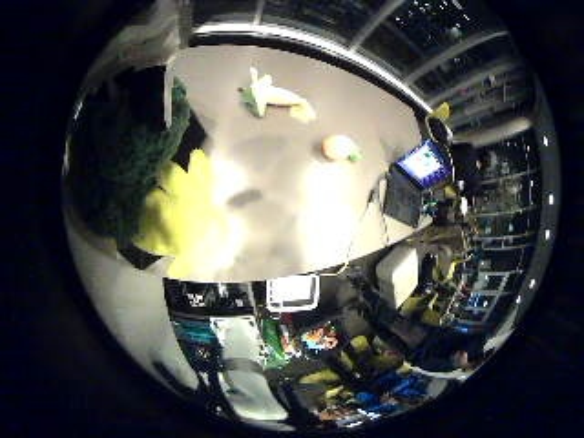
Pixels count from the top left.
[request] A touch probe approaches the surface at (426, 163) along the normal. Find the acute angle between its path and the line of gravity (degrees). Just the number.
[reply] 68
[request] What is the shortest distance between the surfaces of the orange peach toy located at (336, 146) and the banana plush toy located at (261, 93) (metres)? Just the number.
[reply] 0.10
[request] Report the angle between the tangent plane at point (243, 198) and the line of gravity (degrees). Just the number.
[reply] 90
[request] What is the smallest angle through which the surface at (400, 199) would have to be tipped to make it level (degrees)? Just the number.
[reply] 0
